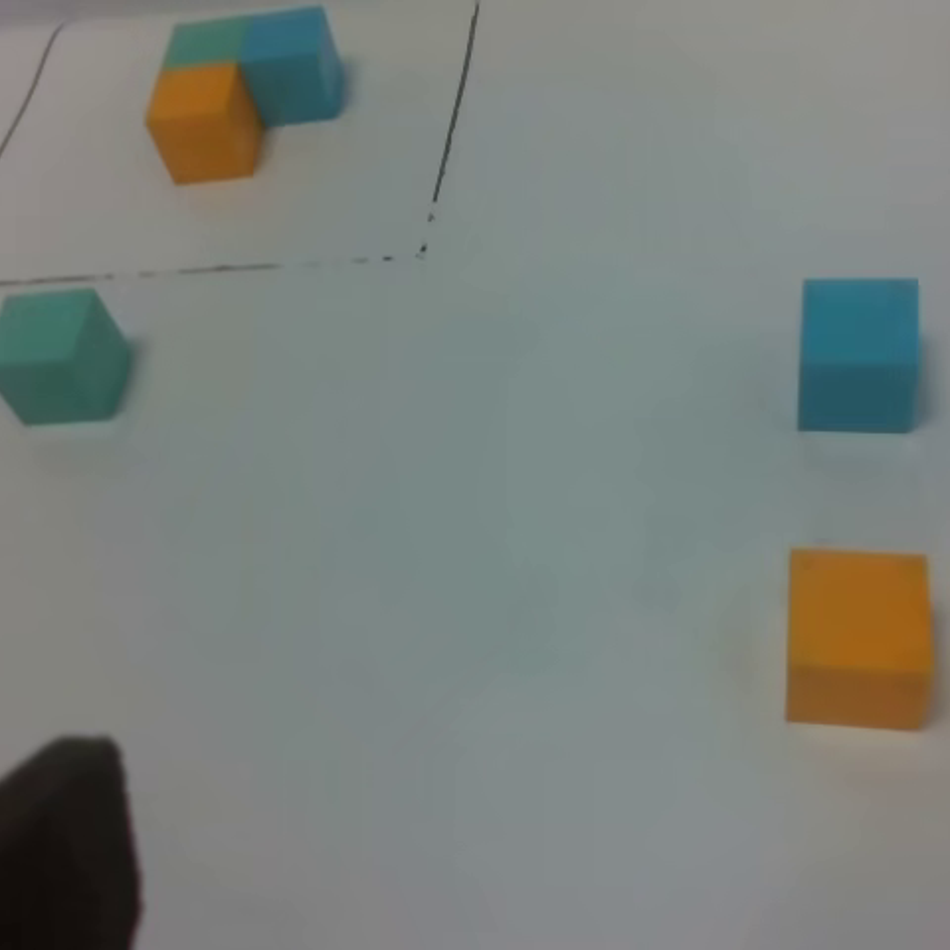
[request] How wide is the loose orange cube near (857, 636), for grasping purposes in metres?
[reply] 0.040
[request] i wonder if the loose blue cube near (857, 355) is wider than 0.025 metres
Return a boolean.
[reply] true
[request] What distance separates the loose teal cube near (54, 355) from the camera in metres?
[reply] 0.475
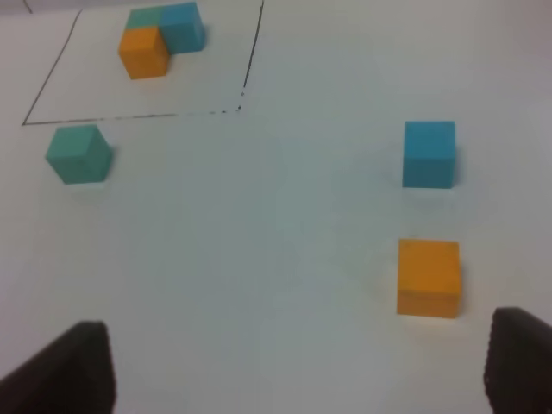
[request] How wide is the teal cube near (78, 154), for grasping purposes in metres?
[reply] 0.061
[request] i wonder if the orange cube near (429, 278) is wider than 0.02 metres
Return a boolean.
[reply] true
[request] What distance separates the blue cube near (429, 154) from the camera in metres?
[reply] 0.415
